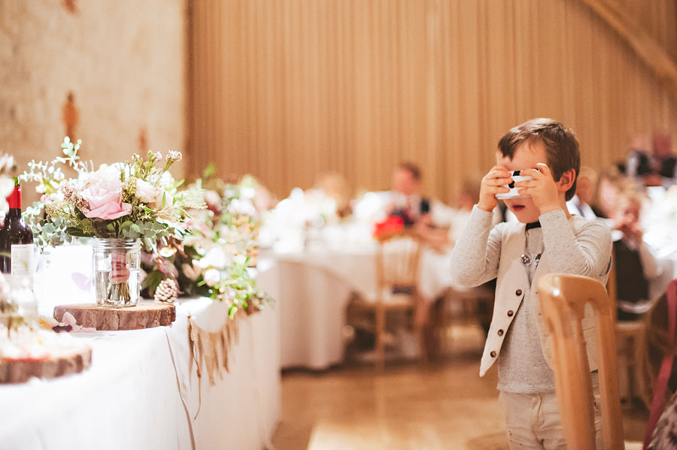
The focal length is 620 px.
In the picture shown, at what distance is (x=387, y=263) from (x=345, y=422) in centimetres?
167

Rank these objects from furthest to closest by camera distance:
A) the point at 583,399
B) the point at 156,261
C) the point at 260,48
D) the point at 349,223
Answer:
the point at 260,48 → the point at 349,223 → the point at 156,261 → the point at 583,399

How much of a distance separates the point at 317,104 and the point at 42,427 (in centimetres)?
801

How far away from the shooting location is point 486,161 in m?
8.67

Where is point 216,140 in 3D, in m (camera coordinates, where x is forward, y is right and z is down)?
(8.66, -1.71, -1.18)

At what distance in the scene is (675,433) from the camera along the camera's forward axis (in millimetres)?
1189

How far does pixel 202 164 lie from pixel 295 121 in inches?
56.5

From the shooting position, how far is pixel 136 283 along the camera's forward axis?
1.59 metres

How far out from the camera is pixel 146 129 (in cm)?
682

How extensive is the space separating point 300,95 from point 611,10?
14.6 ft

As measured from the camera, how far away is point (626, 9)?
860 cm

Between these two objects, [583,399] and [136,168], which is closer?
[583,399]

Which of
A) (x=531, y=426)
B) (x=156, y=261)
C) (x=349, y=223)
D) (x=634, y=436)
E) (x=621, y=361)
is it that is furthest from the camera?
(x=349, y=223)

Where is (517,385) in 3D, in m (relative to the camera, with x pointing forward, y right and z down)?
(1.46, 0.42, 0.38)

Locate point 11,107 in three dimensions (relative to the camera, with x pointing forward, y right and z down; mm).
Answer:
(3969, -2093, -751)

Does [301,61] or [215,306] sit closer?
[215,306]

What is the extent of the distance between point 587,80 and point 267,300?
7.76m

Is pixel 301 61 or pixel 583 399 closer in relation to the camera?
pixel 583 399

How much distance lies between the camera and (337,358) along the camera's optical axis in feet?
15.8

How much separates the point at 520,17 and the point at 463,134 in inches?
70.5

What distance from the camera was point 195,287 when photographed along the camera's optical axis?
2053 mm

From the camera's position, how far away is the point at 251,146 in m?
8.65

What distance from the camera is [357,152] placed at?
8.60m
